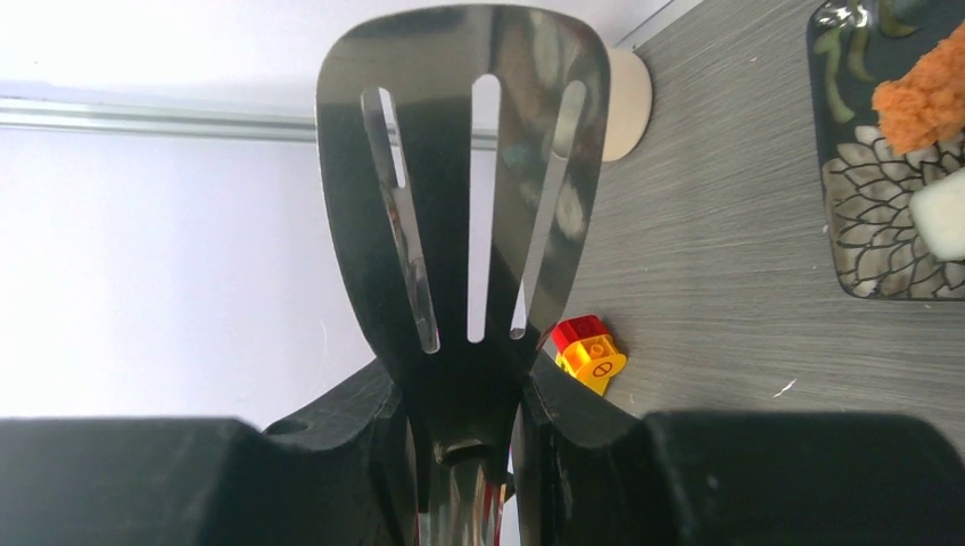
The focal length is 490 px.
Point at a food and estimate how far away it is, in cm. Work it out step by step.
Position in the image: (935, 205)
Edge pixels: (937, 182), (937, 258)
Size in pixels = 258 - 182 = 76 px
Physical size ≈ 3.9 cm
Distance = focal length × physical size / size in pixels = 490 × 3.9 / 76 = 25.1 cm
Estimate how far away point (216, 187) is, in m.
0.692
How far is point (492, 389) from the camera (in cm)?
9.7
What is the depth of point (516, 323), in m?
0.092
